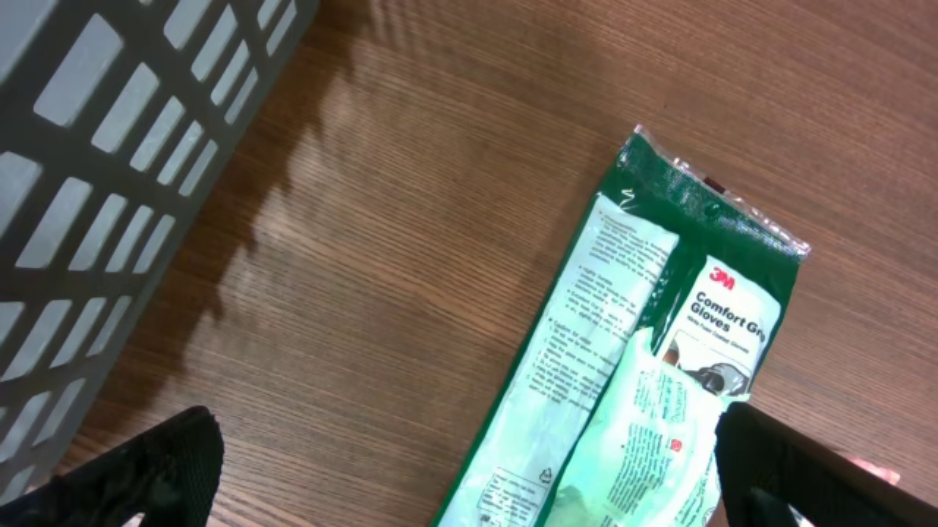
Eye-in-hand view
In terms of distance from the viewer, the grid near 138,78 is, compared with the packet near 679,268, closer.
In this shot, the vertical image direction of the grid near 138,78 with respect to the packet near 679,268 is up.
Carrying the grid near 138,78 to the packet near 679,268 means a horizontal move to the right in the frame.
